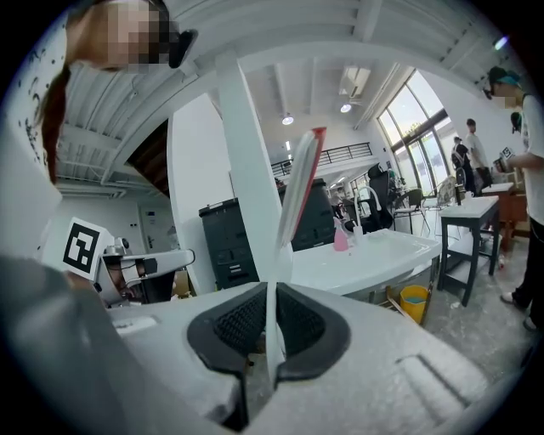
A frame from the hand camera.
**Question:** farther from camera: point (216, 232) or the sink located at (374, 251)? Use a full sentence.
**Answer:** Given point (216, 232) and the sink located at (374, 251), the farther one from the lens is point (216, 232).

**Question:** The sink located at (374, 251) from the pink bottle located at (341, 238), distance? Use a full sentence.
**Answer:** distance from the sink located at (374, 251) to the pink bottle located at (341, 238) is roughly 0.21 m

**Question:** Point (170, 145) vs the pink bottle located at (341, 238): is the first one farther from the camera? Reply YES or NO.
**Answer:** YES

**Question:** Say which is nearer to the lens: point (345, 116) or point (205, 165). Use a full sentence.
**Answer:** Of point (345, 116) and point (205, 165), nearest the camera position is point (205, 165).

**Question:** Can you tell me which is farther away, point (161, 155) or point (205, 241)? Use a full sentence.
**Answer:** Of point (161, 155) and point (205, 241), the camera is farther from point (161, 155).

